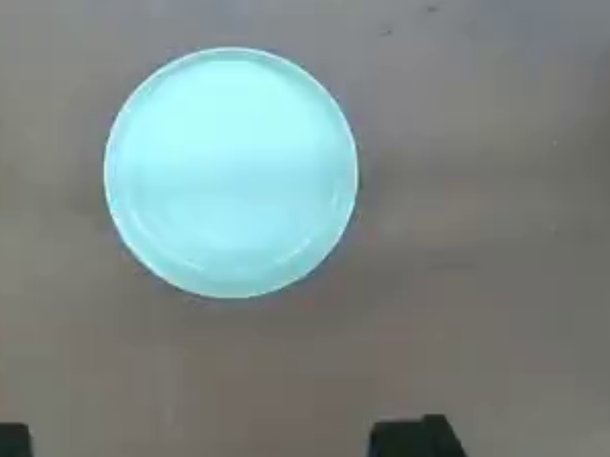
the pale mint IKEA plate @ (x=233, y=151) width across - 0.184 metres
